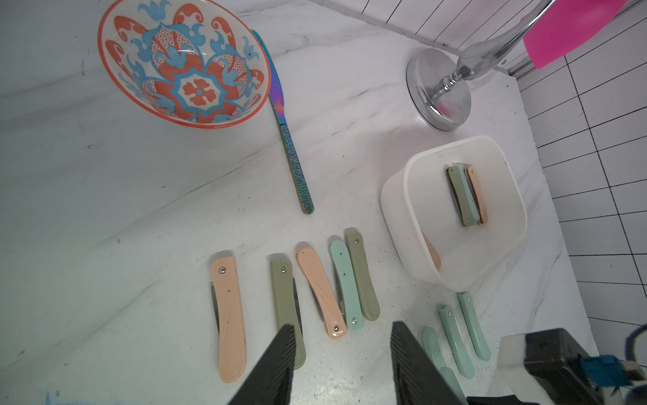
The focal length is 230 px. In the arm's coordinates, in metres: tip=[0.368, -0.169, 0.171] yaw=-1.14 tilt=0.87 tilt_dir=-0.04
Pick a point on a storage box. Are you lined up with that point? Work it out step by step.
Storage box: at (392, 210)
Going straight down, the gripper lands at: (335, 332)
Error right in the picture ≈ 0.147 m
Error up in the picture ≈ 0.093 m
Picture right, in the arm's axes = (cos(yaw), sin(yaw)) = (cos(-1.14), sin(-1.14)) = (0.418, -0.909)
Picture up, in the arm's axes = (-sin(yaw), cos(yaw)) = (0.909, 0.418)
Move = error right × picture right + error up × picture up = 0.147 × (0.418, -0.909) + 0.093 × (0.909, 0.418) = (0.146, -0.095) m
New position = tip + move = (0.368, -0.169) + (0.146, -0.095) = (0.514, -0.264) m
Distance to move = √(0.146² + (-0.095)²) = 0.174 m
Lined up (within 0.02 m)? 0.174 ≥ 0.02, so no
